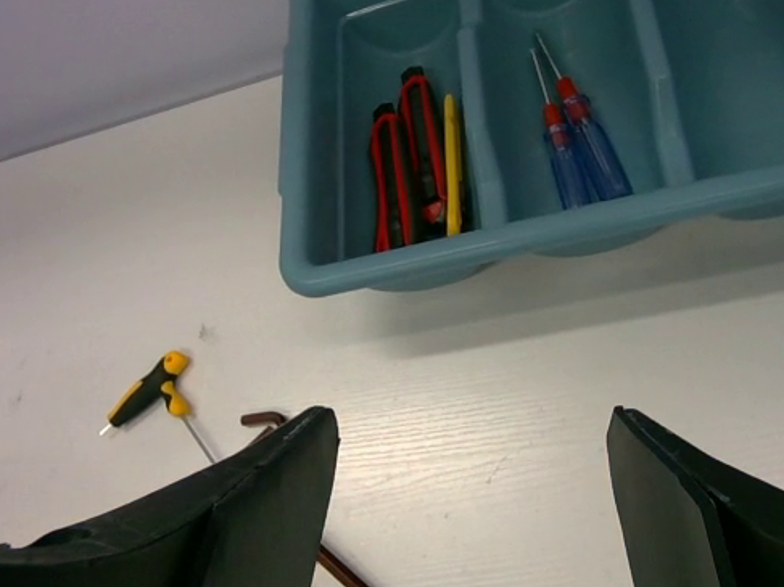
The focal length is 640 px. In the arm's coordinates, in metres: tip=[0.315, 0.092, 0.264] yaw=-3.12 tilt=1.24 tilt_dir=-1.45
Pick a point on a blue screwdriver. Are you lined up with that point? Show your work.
Blue screwdriver: pixel (606, 171)
Going straight down, the gripper lands at: (596, 520)
Gap right in the image ≈ 0.026 m
Gap up in the image ≈ 0.233 m
Image right, in the arm's axes = (cos(yaw), sin(yaw)) = (cos(-3.12), sin(-3.12)) = (-1.000, -0.022)
Image up, in the arm's axes = (-sin(yaw), cos(yaw)) = (0.022, -1.000)
Move = gap right · image right + gap up · image up = 0.026 · (-1.000, -0.022) + 0.233 · (0.022, -1.000) = (-0.021, -0.234) m
Goal = tip + move = (0.315, 0.092) + (-0.021, -0.234) = (0.294, -0.142) m
Distance to move = √((-0.021)² + (-0.234)²) = 0.235 m
Lined up (within 0.02 m)? 0.235 ≥ 0.02, so no
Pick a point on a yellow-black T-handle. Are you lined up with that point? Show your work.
Yellow-black T-handle: pixel (158, 385)
Going straight down, the gripper lands at: (596, 520)
Gap right in the image ≈ -0.337 m
Gap up in the image ≈ 0.110 m
Image right, in the arm's axes = (cos(yaw), sin(yaw)) = (cos(-3.12), sin(-3.12)) = (-1.000, -0.022)
Image up, in the arm's axes = (-sin(yaw), cos(yaw)) = (0.022, -1.000)
Move = gap right · image right + gap up · image up = -0.337 · (-1.000, -0.022) + 0.110 · (0.022, -1.000) = (0.339, -0.103) m
Goal = tip + move = (0.315, 0.092) + (0.339, -0.103) = (0.654, -0.011) m
Distance to move = √(0.339² + (-0.103)²) = 0.354 m
Lined up (within 0.02 m)? 0.354 ≥ 0.02, so no
